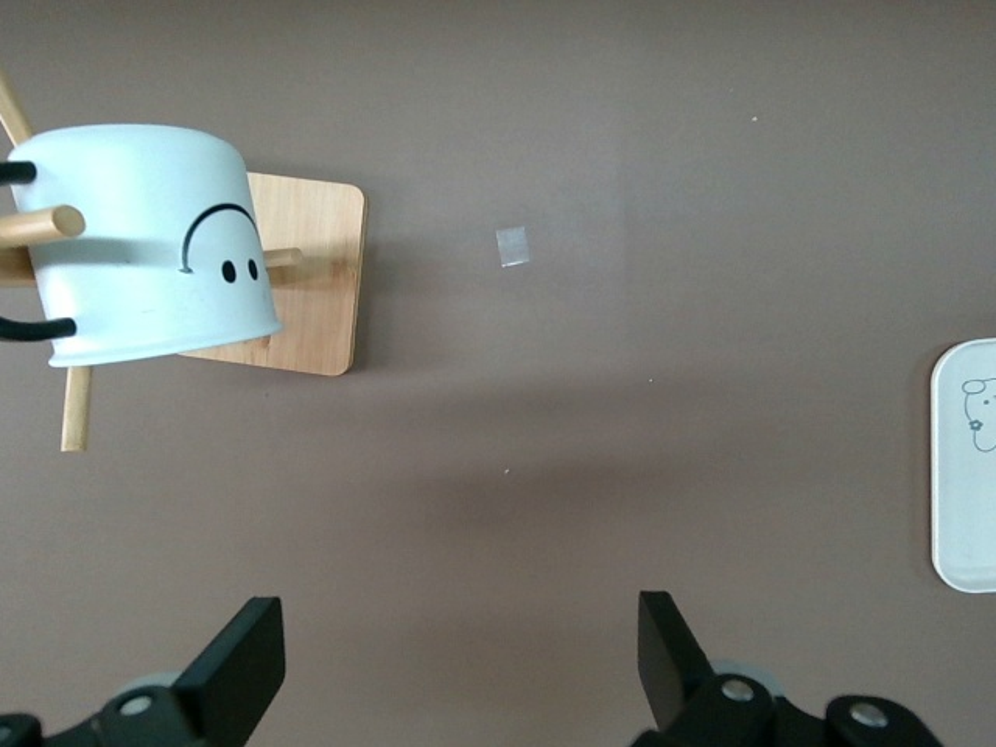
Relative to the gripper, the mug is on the left.
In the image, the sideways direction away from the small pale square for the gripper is left.
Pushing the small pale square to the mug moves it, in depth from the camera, closer
